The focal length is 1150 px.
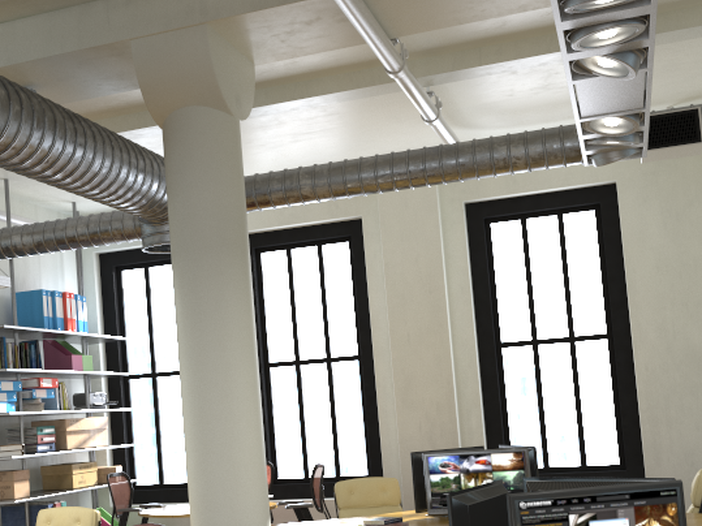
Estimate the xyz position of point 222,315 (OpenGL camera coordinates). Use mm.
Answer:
(-812, -332, -7389)

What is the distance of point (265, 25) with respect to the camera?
7499mm

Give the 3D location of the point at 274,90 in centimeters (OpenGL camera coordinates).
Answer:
(-66, 145, -998)

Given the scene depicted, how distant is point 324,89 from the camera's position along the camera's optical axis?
988 cm

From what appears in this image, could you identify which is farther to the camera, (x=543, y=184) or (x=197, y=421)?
(x=543, y=184)

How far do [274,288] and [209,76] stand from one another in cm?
1347

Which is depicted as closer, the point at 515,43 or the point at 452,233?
the point at 515,43

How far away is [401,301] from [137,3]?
22.5 ft

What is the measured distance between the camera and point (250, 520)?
7269 mm

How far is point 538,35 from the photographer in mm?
9546

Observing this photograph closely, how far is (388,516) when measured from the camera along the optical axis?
33.5 feet

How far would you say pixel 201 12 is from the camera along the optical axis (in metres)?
7.30

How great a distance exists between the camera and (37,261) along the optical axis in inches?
535

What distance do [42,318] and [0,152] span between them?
20.1ft

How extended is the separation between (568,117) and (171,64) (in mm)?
6004

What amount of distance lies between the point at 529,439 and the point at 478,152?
11.9 m

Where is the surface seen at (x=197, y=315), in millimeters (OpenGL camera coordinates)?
(-972, -332, -7394)

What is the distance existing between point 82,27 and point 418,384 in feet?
23.4

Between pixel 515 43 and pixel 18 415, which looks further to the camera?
pixel 18 415

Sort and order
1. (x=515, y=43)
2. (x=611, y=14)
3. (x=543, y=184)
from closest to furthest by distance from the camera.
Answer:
1. (x=611, y=14)
2. (x=515, y=43)
3. (x=543, y=184)

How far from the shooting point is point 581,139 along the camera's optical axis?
593cm

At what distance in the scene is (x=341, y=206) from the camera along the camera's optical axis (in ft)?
46.4

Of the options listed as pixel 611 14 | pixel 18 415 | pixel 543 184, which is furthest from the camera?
pixel 543 184
